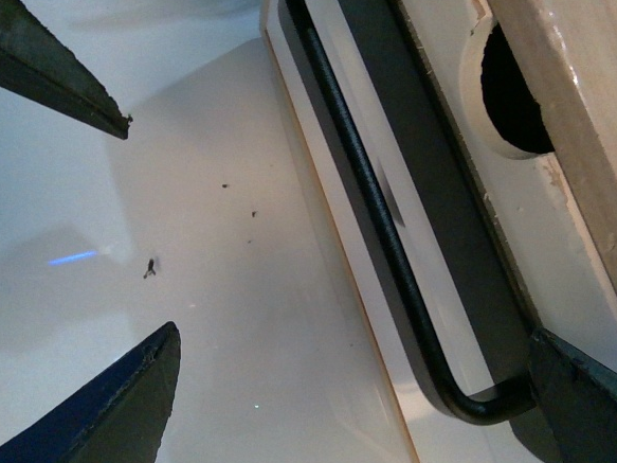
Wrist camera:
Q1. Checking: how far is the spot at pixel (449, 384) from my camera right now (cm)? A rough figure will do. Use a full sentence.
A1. The camera sees the spot at pixel (449, 384) at a depth of 12 centimeters.

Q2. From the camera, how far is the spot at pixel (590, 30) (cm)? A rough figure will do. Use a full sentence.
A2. Measured from the camera, the spot at pixel (590, 30) is 10 centimeters away.

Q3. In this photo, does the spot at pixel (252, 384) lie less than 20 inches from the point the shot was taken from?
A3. Yes

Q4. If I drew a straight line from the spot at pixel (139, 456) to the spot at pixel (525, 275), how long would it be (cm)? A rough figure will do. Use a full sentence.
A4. A straight line from the spot at pixel (139, 456) to the spot at pixel (525, 275) would be 11 centimeters long.

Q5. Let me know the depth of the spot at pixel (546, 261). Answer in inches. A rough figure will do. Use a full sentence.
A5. From the viewpoint of this photo, the spot at pixel (546, 261) is 4 inches away.

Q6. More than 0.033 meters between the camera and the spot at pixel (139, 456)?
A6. Yes

